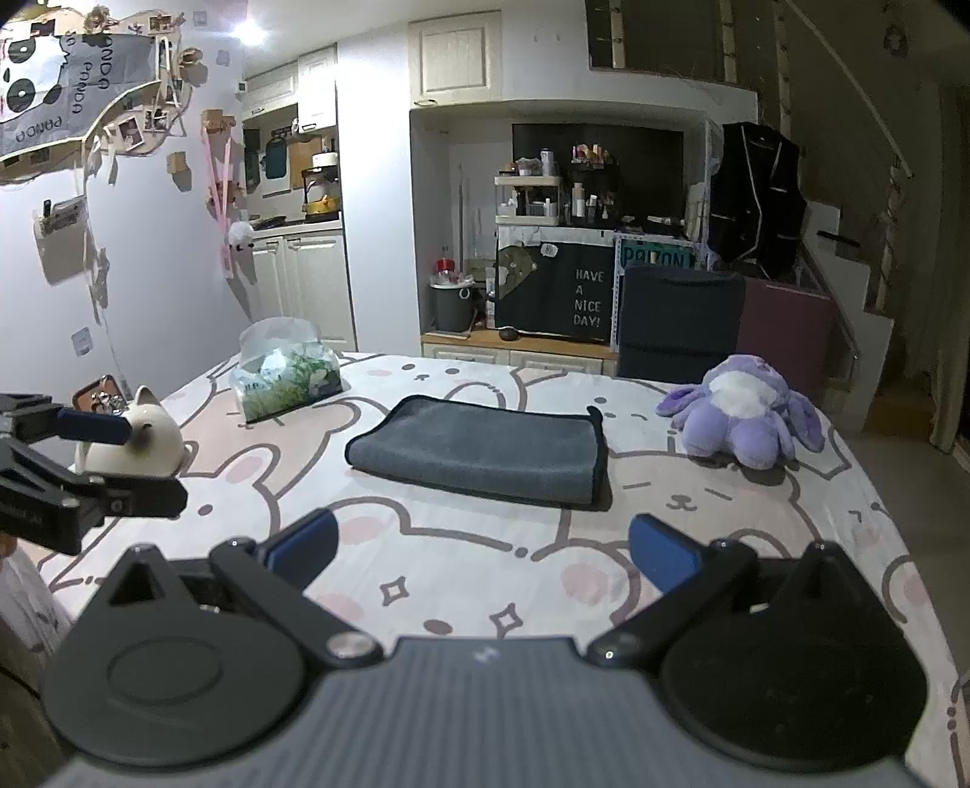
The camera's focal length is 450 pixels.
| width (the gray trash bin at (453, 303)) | 22 centimetres |
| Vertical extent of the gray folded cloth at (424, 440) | 3 centimetres |
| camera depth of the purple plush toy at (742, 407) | 51 centimetres |
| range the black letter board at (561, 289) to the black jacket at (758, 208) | 107 centimetres |
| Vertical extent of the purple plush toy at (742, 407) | 9 centimetres |
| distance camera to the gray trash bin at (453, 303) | 239 centimetres |
